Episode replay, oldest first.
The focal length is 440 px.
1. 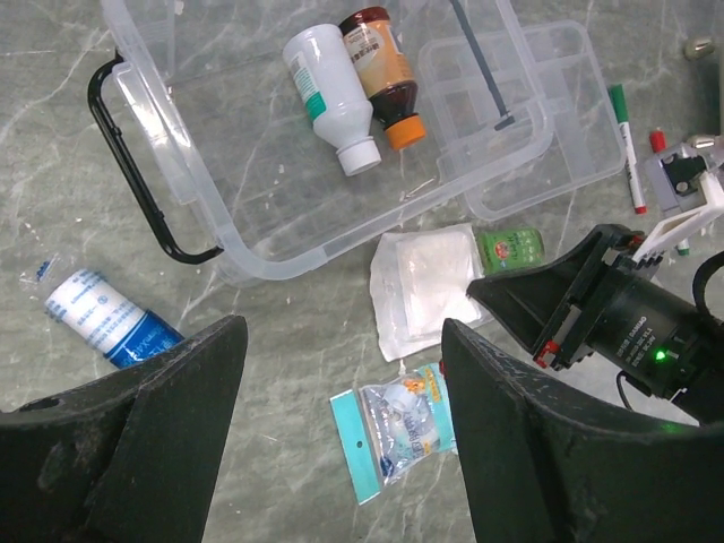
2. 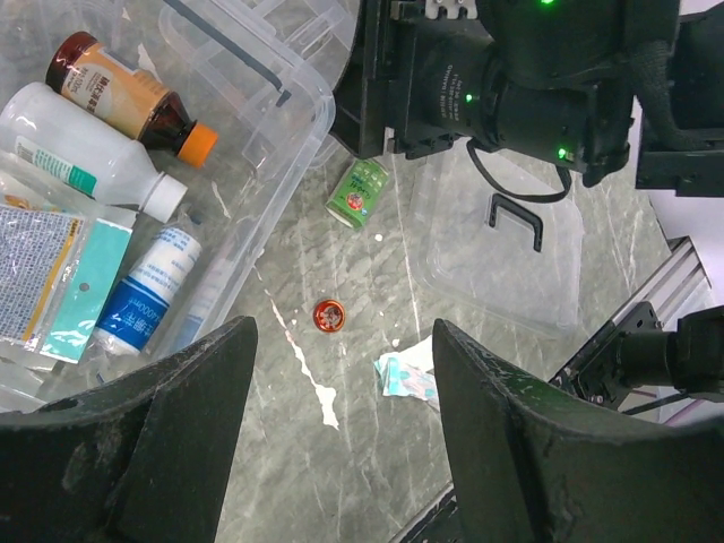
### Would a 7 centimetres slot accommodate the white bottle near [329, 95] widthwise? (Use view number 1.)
Yes

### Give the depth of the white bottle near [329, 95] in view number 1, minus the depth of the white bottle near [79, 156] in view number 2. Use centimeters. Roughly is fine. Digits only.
5

